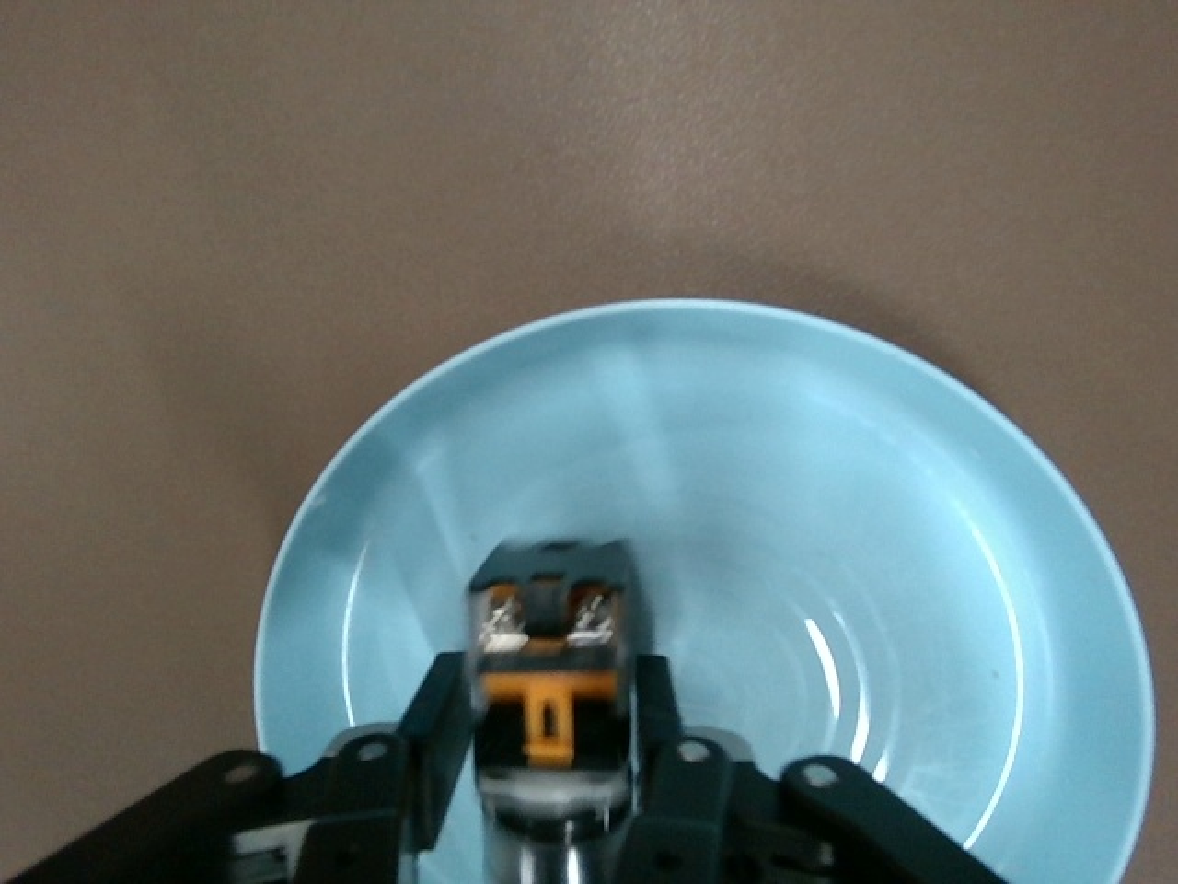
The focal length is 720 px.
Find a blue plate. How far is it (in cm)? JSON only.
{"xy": [880, 588], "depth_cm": 15.5}
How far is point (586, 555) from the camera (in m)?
0.148
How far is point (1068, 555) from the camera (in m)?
0.141
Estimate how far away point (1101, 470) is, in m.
0.150
